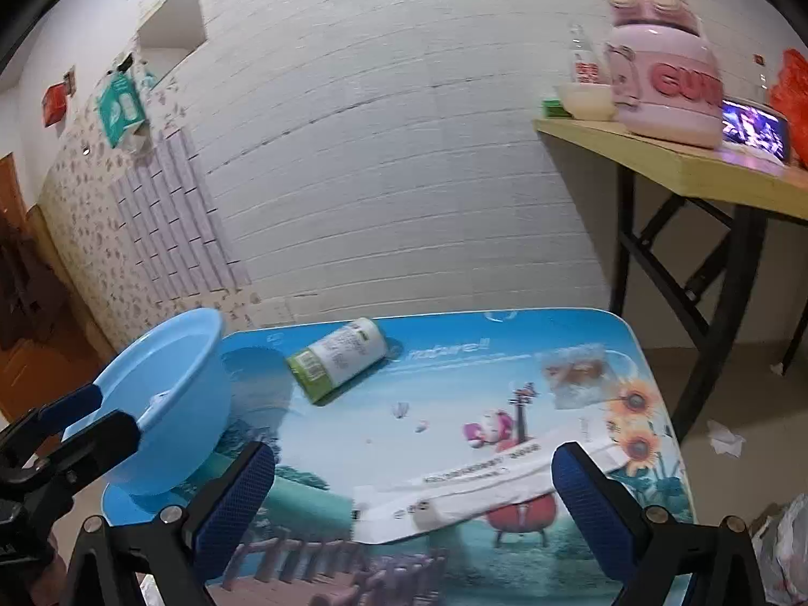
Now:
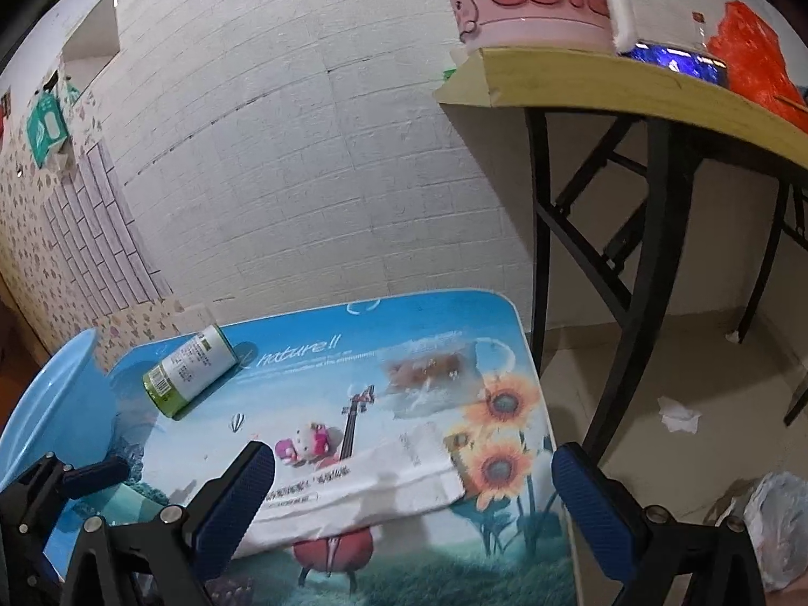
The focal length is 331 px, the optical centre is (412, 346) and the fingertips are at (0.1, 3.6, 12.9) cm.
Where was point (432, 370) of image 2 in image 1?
[589, 372]
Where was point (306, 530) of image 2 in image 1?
[507, 497]
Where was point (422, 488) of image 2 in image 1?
[597, 458]
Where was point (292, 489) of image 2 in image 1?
[484, 465]
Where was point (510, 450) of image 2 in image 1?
[644, 434]
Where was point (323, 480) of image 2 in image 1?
[515, 456]
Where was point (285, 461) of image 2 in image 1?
[472, 442]
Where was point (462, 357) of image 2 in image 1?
[603, 364]
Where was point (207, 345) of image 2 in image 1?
[364, 336]
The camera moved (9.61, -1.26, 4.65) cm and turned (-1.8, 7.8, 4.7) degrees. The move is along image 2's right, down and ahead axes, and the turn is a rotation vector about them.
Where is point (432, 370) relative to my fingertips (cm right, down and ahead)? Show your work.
Same point in image 1: (589, 372)
Lens distortion: too large to triangulate
Depth ≈ 23.9 cm
Right of the camera = (x - centre x) * depth / focal length = (432 - 412) * 23.9 / 331 = 1.4 cm
Down from the camera = (y - centre y) * depth / focal length = (370 - 346) * 23.9 / 331 = 1.7 cm
Offset = (right, down, depth) - fingertips = (1.4, 1.7, 23.9) - (0.1, 3.6, 12.9) = (1.3, -1.9, 11.0) cm
If I closed now, would that point be between the fingertips? no
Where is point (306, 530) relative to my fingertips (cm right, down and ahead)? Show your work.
Same point in image 1: (507, 497)
Lens distortion: too large to triangulate
Depth ≈ 14.4 cm
Right of the camera ≈ -5.5 cm
Down from the camera ≈ 9.4 cm
Offset = (right, down, depth) - fingertips = (-5.5, 9.4, 14.4) - (0.1, 3.6, 12.9) = (-5.6, 5.8, 1.5) cm
If I closed now, would that point be between the fingertips? no
